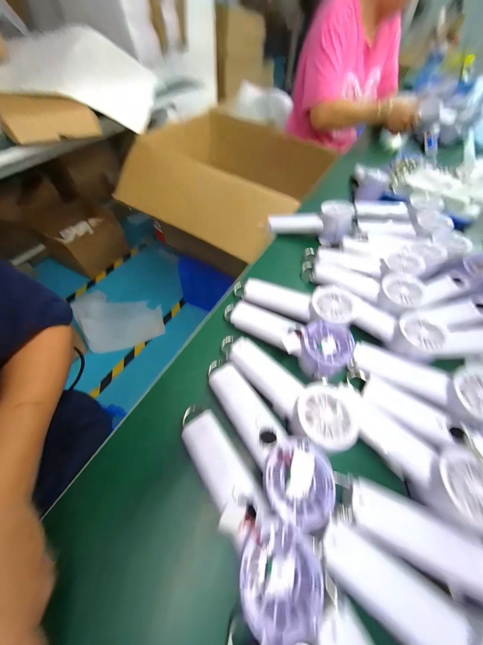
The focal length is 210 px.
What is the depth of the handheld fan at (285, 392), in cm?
27.3
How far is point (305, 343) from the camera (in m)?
0.30
